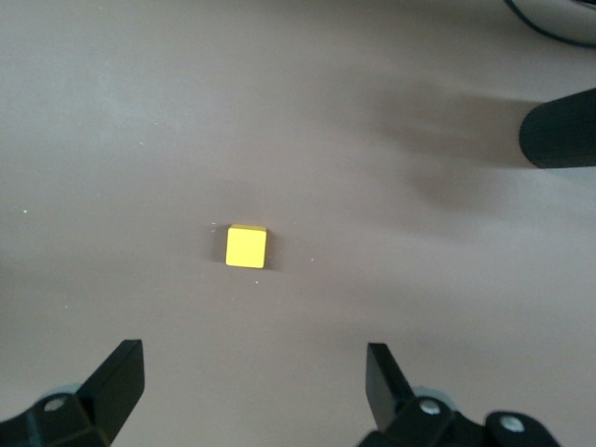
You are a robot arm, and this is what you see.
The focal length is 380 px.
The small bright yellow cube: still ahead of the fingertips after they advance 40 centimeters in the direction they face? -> Nope
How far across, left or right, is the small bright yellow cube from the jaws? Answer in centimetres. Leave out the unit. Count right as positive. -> -3.6
